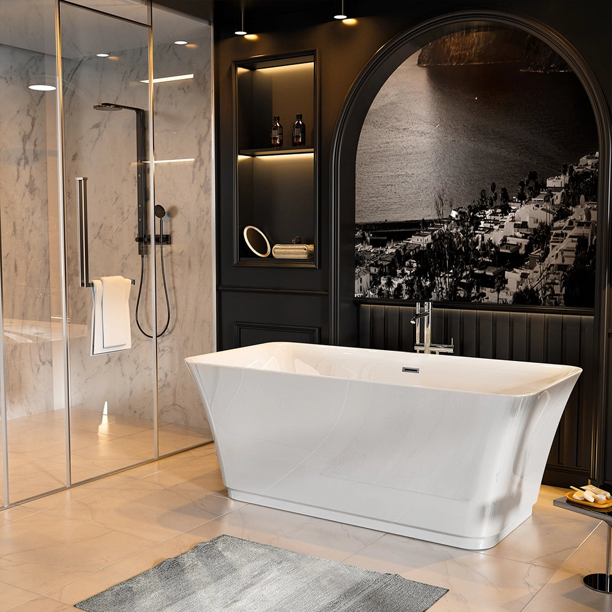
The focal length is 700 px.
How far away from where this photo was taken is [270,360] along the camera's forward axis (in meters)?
4.09

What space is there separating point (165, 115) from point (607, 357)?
2.84 m

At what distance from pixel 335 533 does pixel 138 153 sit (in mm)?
2393

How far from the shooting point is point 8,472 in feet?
11.5

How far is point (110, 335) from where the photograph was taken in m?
3.93

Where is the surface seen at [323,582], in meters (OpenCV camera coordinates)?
(0.07, 1.06, 2.67)

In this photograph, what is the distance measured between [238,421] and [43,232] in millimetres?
1396

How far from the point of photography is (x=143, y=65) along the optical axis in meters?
4.07

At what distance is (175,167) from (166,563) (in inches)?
96.9

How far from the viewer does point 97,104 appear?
3799mm

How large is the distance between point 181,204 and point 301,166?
81 centimetres

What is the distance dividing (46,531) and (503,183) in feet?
9.72

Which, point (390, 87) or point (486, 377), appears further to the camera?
point (390, 87)

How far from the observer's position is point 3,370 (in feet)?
11.2

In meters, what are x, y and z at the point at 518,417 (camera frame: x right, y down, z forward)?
(0.84, 0.44, 2.76)

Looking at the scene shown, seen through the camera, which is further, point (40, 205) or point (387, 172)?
point (387, 172)

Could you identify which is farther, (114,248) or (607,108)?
(114,248)

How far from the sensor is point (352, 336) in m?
4.30

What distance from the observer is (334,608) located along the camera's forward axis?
2479 mm

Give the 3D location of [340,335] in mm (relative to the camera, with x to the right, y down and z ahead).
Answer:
(209, 179, 4227)

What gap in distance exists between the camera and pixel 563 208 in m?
3.75
